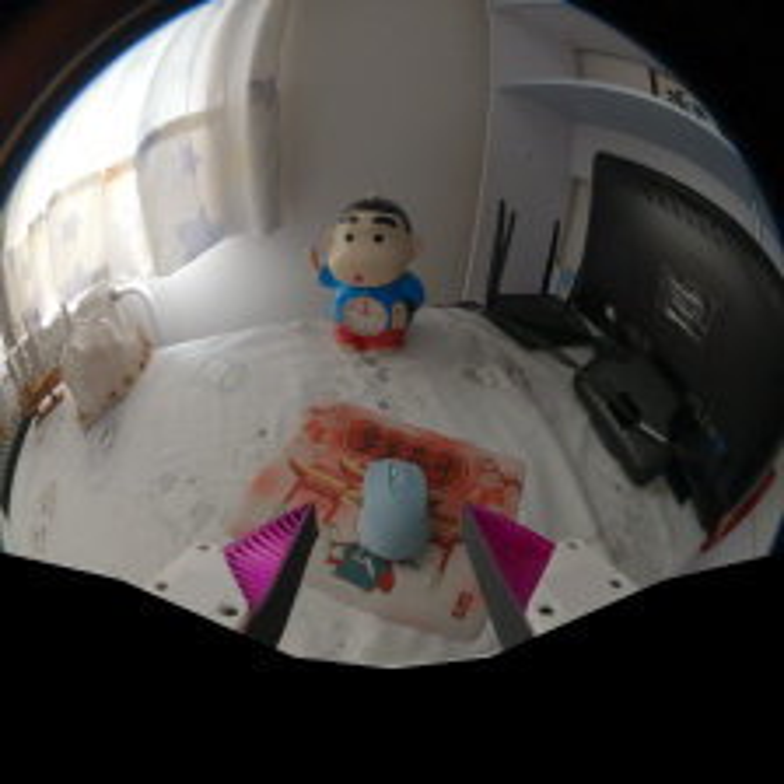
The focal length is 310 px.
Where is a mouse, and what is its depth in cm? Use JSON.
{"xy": [393, 523], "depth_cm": 23.1}
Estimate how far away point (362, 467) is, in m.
0.311
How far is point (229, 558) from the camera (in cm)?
8.9
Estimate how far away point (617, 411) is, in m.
0.325
